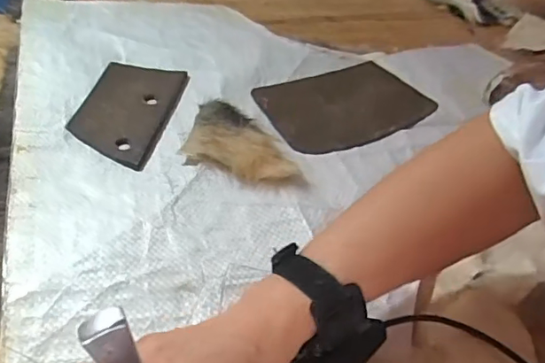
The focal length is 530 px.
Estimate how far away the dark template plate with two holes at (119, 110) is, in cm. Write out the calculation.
Edge pixels: (180, 71), (129, 169)
True span ≈ 12.1 cm
Apparent span = √((180 - 129)² + (169 - 71)²) = 110 px
Depth = focal length × true span / apparent span = 530 × 12.1 / 110 = 58.3 cm
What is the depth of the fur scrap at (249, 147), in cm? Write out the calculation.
Edge pixels: (182, 144), (304, 179)
True span ≈ 12.9 cm
Apparent span = √((304 - 182)² + (179 - 144)²) = 127 px
Depth = focal length × true span / apparent span = 530 × 12.9 / 127 = 53.8 cm
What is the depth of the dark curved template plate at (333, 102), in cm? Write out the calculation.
Edge pixels: (251, 91), (437, 106)
True span ≈ 22.0 cm
Apparent span = √((437 - 251)² + (106 - 91)²) = 187 px
Depth = focal length × true span / apparent span = 530 × 22.0 / 187 = 62.4 cm
